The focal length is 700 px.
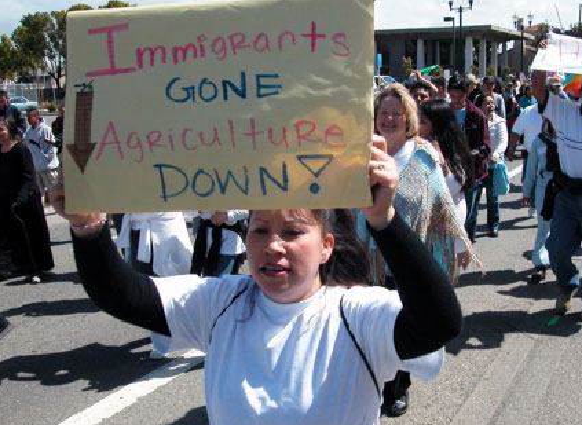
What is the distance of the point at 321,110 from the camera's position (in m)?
1.59

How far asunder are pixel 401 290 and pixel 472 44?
66.2 meters

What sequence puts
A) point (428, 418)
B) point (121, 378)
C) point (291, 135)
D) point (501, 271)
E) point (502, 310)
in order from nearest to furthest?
point (291, 135), point (428, 418), point (121, 378), point (502, 310), point (501, 271)

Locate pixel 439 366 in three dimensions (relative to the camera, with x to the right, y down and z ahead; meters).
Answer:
(0.38, 0.40, 1.78)

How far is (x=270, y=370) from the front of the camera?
5.65 feet

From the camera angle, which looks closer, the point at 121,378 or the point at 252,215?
the point at 252,215

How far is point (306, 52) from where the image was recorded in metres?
1.61

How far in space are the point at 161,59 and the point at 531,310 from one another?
203 inches

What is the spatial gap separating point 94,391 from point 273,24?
3.74 meters

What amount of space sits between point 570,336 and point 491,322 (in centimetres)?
65

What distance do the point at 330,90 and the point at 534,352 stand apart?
409cm

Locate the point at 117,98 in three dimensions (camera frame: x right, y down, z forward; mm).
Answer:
(-413, -272, 1704)

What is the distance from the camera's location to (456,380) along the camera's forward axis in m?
4.63

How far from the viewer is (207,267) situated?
5114 mm

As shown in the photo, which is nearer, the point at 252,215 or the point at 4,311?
the point at 252,215

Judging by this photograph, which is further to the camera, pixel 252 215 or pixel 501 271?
pixel 501 271

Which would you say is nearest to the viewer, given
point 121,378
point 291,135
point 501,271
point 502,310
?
point 291,135

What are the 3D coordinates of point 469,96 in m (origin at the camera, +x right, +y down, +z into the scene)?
(2.85, -1.84, 11.12)

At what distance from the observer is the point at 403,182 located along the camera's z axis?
406 cm

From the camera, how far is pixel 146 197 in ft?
5.58

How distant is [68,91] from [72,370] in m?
3.87

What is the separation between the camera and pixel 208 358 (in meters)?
1.86

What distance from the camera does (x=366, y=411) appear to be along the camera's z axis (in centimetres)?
175
